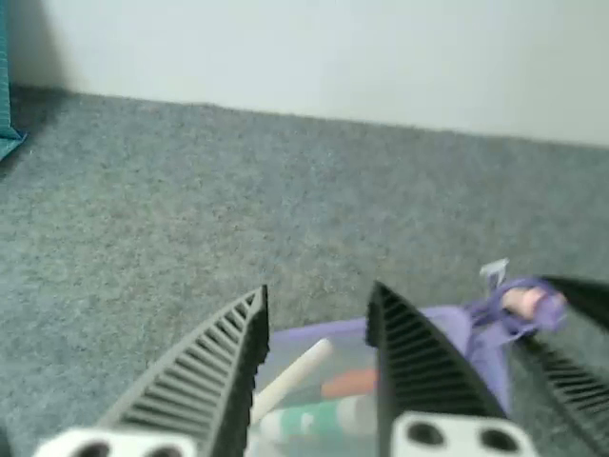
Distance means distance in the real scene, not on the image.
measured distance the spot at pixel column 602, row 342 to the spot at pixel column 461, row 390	16.3 inches
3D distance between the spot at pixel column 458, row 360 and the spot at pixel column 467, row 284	14.1 inches
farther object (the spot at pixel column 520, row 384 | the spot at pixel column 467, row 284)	the spot at pixel column 467, row 284
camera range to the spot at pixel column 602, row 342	16.1 inches
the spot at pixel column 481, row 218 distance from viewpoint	19.2 inches
